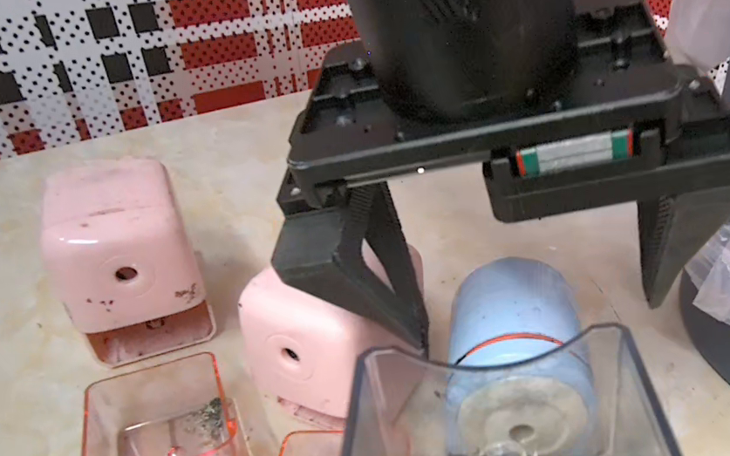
Question: Would you say the spot at pixel column 518, row 288 lies more than 10 cm from where the camera is?
(1) No (2) Yes
Answer: (2)

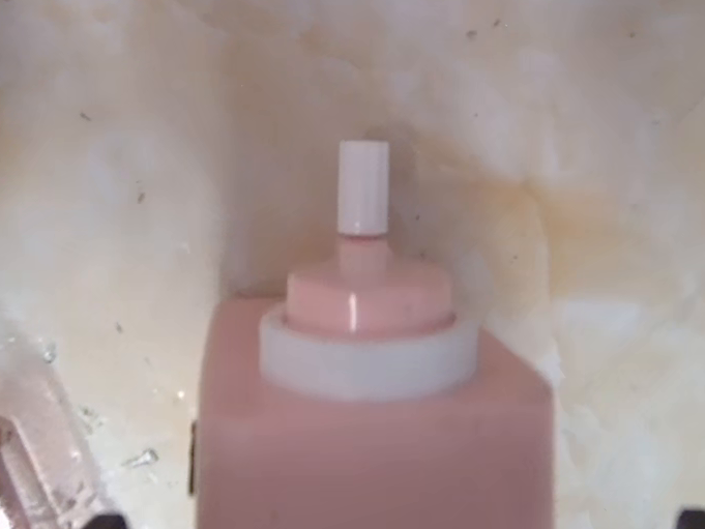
Question: Would you say the pink pencil sharpener near column 378, row 511 lies more than 20 cm from where the camera is?
(1) No (2) Yes
Answer: (1)

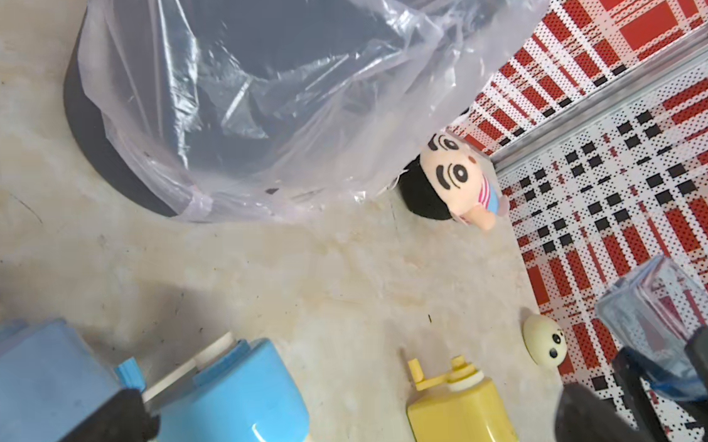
Question: Would you say the boxy yellow pencil sharpener near column 460, row 426 lies more than 20 cm from where the camera is?
(1) Yes (2) No
Answer: (1)

